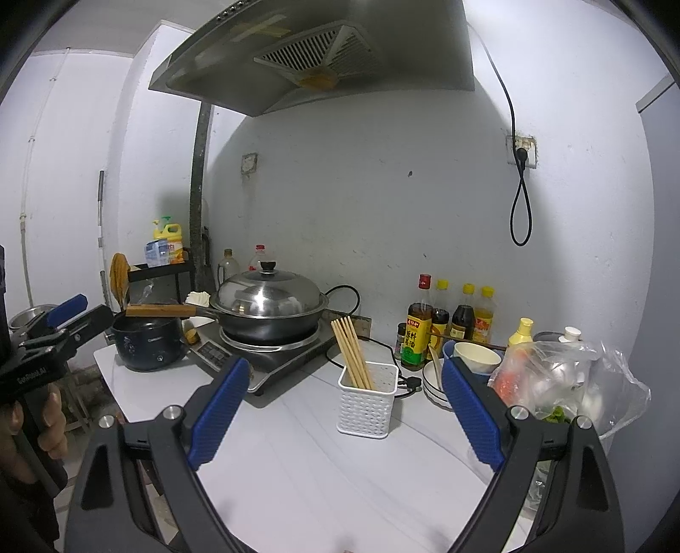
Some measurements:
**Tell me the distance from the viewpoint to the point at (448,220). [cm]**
roughly 68.3 centimetres

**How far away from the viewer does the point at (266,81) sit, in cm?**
roughly 68.5 centimetres

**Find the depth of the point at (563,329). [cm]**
roughly 55.4 centimetres

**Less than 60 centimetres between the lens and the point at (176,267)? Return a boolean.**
false

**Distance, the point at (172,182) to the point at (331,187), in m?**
roughly 0.909 metres

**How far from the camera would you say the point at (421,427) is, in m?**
roughly 0.458 metres

